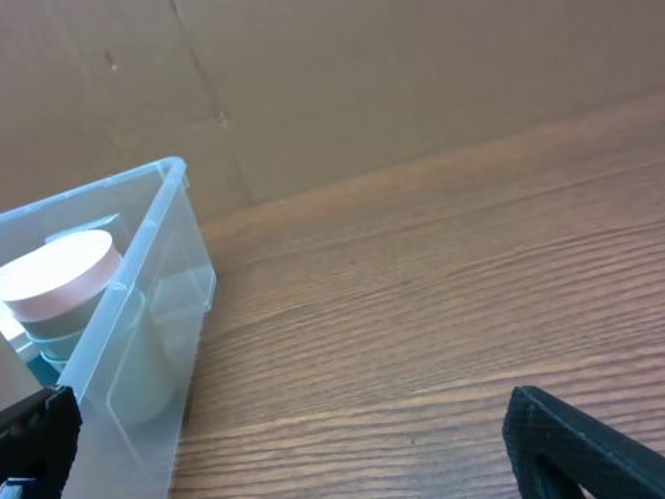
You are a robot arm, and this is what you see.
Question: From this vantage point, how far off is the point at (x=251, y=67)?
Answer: Roughly 0.545 metres.

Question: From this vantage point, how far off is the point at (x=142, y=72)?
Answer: Roughly 0.534 metres.

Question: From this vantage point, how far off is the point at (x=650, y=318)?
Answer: Roughly 0.311 metres.

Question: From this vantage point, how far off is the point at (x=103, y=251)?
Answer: Roughly 0.275 metres.

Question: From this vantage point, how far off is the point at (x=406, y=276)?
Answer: Roughly 0.413 metres.

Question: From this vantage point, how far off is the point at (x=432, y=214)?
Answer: Roughly 0.489 metres.

